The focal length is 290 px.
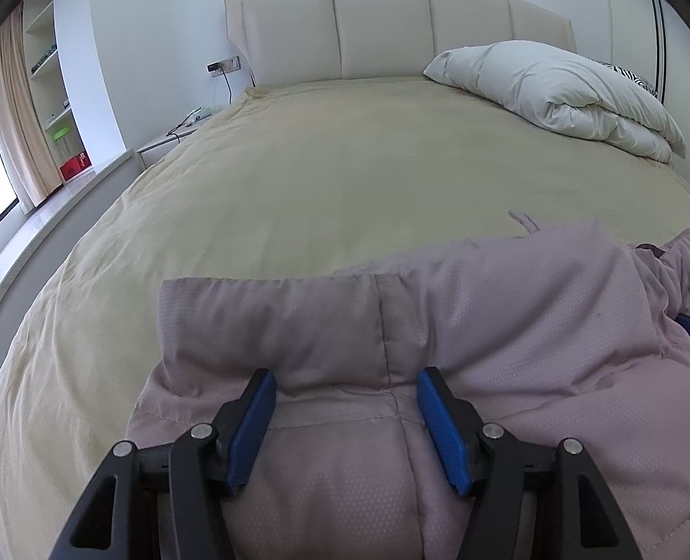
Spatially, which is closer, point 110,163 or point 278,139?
point 278,139

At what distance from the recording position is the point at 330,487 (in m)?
0.08

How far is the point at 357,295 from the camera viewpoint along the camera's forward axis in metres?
0.12

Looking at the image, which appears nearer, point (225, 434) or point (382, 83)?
point (225, 434)

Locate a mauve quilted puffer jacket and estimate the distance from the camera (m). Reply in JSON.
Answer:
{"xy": [510, 312], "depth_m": 0.107}

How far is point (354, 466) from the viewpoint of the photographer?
3.36 inches

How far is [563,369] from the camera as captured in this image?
0.09 meters

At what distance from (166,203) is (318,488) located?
372mm

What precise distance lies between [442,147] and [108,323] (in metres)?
0.45

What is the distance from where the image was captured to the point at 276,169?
348mm

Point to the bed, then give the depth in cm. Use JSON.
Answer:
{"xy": [319, 170], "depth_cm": 33.0}

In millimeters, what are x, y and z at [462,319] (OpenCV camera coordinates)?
(48, 16, 112)

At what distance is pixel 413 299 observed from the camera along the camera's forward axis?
122 millimetres

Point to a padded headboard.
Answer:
(391, 32)

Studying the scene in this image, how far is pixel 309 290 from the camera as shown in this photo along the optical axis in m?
0.12

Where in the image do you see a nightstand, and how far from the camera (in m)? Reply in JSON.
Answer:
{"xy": [162, 143], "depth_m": 1.088}

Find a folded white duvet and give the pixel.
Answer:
[572, 93]

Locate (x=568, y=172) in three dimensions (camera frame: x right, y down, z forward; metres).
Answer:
(0.343, -0.173, 0.333)

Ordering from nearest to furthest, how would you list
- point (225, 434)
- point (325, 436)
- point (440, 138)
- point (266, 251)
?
point (225, 434) → point (325, 436) → point (266, 251) → point (440, 138)

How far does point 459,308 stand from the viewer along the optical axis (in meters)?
0.11

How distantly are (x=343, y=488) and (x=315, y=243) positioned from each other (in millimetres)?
173

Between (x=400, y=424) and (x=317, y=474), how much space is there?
0.04 meters
